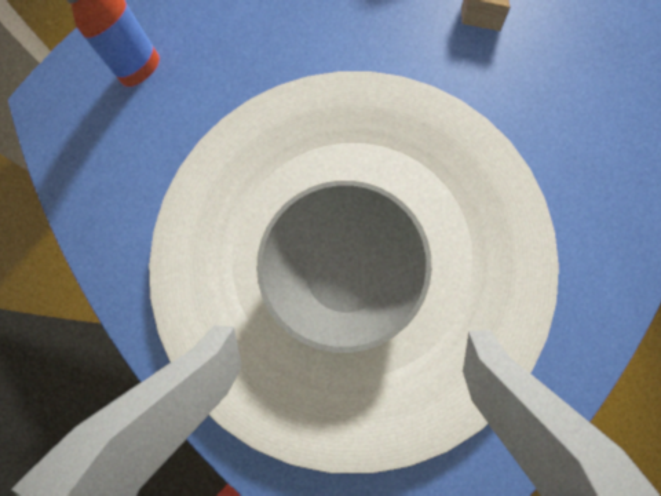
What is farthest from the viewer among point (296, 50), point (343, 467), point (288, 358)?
point (296, 50)

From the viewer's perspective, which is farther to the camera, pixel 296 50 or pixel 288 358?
pixel 296 50

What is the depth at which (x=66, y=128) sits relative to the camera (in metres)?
0.274

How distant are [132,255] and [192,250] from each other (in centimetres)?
5.6

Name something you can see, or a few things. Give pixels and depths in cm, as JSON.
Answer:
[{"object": "block", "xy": [485, 13], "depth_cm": 24.2}, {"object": "bowl", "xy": [343, 266], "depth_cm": 21.1}, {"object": "bottle", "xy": [116, 39], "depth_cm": 22.1}, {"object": "plate", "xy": [462, 223], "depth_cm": 21.5}]

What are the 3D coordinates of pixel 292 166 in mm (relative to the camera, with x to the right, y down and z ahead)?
(-25, -53, 234)

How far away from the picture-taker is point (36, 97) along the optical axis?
0.294 metres

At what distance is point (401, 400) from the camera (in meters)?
0.189

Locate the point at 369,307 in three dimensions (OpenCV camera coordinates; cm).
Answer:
(2.2, 3.4, 20.3)

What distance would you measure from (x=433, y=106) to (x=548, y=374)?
0.192 meters

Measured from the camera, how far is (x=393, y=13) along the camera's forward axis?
0.883ft

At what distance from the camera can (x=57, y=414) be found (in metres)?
0.460

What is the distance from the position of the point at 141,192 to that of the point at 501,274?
254 millimetres

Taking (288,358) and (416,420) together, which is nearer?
(416,420)

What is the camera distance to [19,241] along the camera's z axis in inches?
50.60

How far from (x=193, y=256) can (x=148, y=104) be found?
0.497 ft

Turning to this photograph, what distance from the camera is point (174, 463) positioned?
2.048 ft

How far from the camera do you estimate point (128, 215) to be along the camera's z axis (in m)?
0.242
